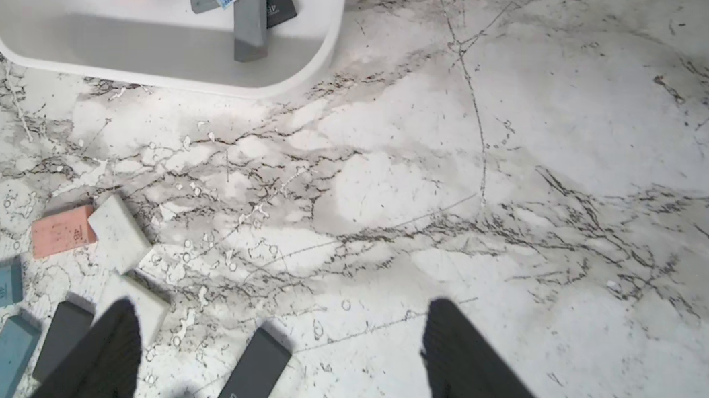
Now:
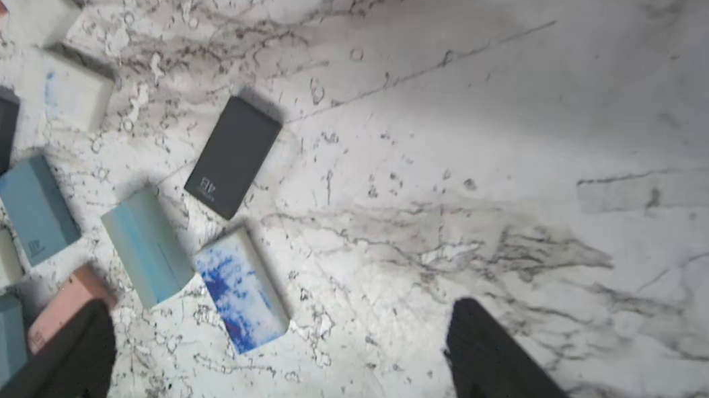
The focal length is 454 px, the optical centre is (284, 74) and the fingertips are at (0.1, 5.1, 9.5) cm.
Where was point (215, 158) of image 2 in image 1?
[241, 379]
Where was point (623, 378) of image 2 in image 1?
out of view
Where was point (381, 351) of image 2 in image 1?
out of view
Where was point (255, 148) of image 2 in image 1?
[272, 373]
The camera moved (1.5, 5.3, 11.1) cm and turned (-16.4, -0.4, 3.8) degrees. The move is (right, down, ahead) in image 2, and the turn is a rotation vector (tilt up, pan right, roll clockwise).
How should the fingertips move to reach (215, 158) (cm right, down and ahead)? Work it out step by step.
Match in image 1: (241, 379)
Lens distortion: small, but non-square pixels can throw off triangulation
Estimated depth ~ 19.8 cm
Right of the camera ~ -3.0 cm
Down from the camera ~ 3.4 cm
Offset = (right, down, depth) - fingertips = (-3.0, 3.4, 19.8) - (0.1, 5.1, 9.5) = (-3.1, -1.7, 10.3) cm
Would the fingertips close on that exact spot? no
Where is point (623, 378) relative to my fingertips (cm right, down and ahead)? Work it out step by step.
Match in image 1: out of view, so can't triangulate
Estimated depth ~ 17.1 cm
Right of the camera ~ 12.8 cm
Down from the camera ~ 10.7 cm
Offset = (right, down, depth) - fingertips = (12.8, 10.7, 17.1) - (0.1, 5.1, 9.5) = (12.7, 5.6, 7.6) cm
Would the fingertips close on that exact spot? no
